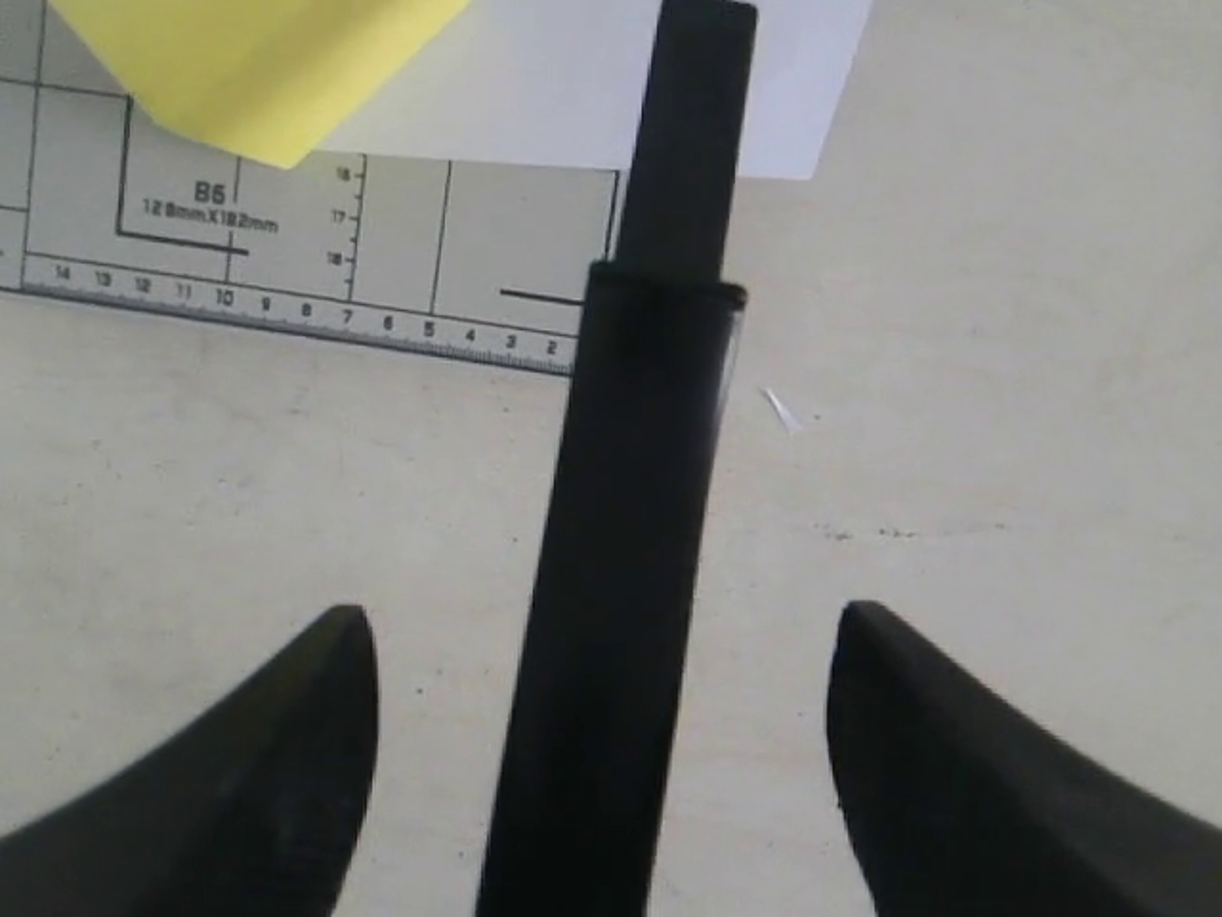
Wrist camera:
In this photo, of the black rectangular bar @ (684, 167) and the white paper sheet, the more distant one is the white paper sheet.
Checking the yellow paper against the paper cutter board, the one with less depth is the yellow paper.
